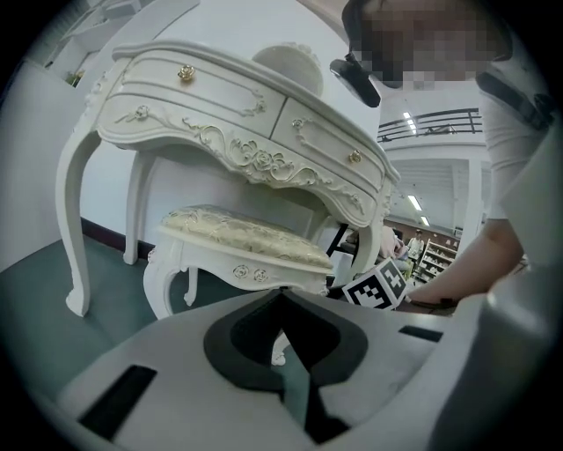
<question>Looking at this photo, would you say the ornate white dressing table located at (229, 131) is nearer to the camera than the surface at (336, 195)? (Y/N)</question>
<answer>Y.</answer>
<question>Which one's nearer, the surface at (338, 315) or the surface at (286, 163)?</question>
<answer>surface at (338, 315)</answer>
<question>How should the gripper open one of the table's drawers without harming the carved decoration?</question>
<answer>Grip the drawer's knob gently and pull straight out, keeping clear of the raised carvings.</answer>
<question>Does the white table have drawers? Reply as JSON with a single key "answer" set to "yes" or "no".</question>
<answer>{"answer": "yes"}</answer>
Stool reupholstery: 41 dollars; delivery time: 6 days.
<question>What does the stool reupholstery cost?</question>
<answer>The stool reupholstery costs 41 dollars.</answer>
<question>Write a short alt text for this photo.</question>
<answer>A wide-angle view over a gripper of an ornate white dressing table with a padded stool tucked in front of it.</answer>
